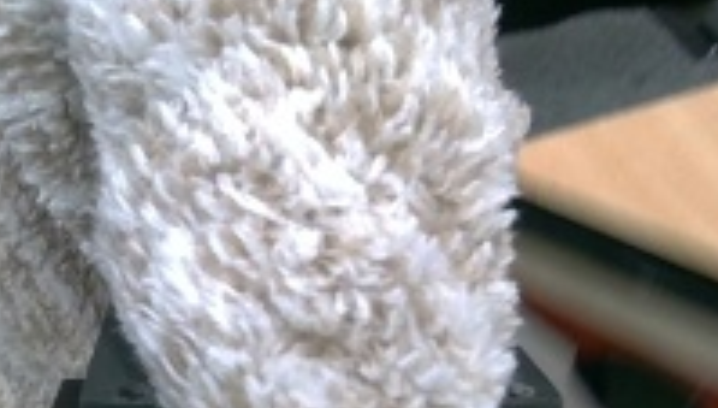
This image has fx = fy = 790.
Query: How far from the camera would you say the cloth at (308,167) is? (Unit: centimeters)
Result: Maybe 7.3cm.
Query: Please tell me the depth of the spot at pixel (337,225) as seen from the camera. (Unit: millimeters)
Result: 73mm from the camera.
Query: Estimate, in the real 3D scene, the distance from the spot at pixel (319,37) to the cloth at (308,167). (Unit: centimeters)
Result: Roughly 1.2cm in a straight line.
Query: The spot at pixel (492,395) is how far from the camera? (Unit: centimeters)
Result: Roughly 7.7cm.
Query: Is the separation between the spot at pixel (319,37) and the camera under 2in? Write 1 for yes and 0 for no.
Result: 0
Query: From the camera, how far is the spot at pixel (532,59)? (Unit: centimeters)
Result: It's about 157.8cm away.
